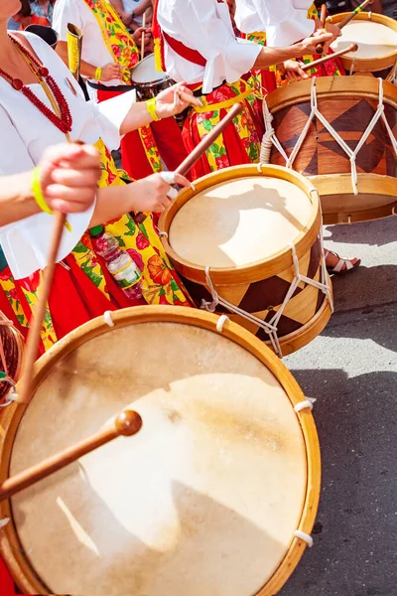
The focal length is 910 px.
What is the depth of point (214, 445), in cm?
167.4
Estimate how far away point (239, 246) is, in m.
2.01
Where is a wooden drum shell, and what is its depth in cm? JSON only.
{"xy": [262, 270], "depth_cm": 194.2}
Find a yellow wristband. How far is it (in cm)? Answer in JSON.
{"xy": [39, 192], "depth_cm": 148.0}
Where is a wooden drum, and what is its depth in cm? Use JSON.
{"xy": [254, 252], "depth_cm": 198.4}
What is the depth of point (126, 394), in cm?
170.3
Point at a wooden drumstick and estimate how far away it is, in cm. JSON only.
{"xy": [40, 312], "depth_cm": 135.4}
